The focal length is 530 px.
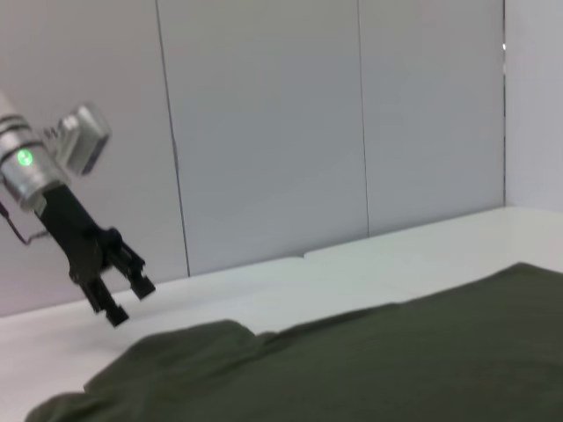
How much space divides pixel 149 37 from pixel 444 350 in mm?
627

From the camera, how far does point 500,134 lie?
3.981 ft

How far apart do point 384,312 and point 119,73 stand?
1.742ft

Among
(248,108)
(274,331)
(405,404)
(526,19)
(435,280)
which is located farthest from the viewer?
(526,19)

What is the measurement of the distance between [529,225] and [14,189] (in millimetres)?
908

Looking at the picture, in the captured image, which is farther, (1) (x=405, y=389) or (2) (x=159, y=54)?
(2) (x=159, y=54)

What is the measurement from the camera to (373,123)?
1052mm

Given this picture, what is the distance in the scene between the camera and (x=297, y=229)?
1.007 m

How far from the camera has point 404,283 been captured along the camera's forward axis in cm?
77.6

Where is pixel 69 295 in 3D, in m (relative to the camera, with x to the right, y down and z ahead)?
(-0.332, 0.127, 0.821)

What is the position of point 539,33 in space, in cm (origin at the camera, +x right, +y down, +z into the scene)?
(51.7, -36.6, 110.0)

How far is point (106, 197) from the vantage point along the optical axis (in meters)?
0.839

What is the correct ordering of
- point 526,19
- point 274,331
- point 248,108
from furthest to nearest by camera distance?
point 526,19 > point 248,108 > point 274,331

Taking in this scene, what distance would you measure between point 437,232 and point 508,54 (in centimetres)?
43.6

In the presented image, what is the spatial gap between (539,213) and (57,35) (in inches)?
38.59

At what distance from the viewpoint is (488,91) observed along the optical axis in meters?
1.177

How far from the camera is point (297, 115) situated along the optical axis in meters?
0.972

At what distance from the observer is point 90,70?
0.802m

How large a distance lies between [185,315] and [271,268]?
0.762ft

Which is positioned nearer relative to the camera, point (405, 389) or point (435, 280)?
point (405, 389)

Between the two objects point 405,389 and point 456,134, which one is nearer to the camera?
point 405,389

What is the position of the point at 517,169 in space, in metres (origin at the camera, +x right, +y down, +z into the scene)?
(0.518, -0.097, 1.205)

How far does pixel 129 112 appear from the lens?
837 mm
